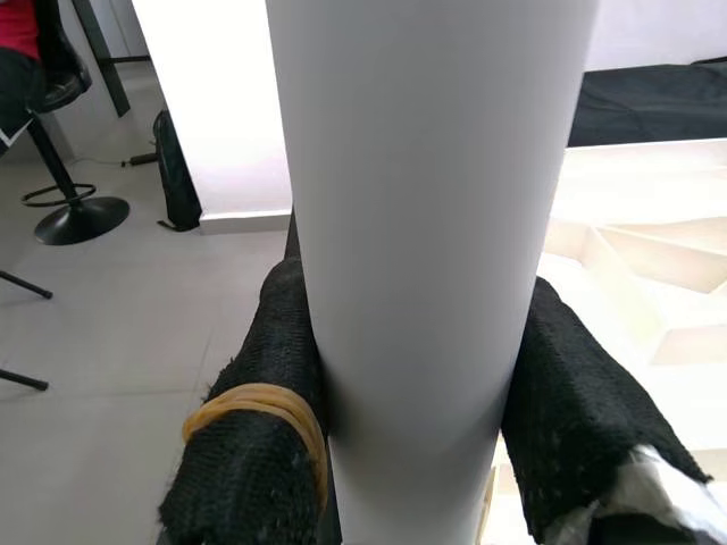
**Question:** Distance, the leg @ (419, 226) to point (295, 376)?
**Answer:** 2.6cm

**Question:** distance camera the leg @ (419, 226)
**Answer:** 5.4cm

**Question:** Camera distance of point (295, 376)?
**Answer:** 6.1cm

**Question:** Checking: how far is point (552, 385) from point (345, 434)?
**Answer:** 3.4cm

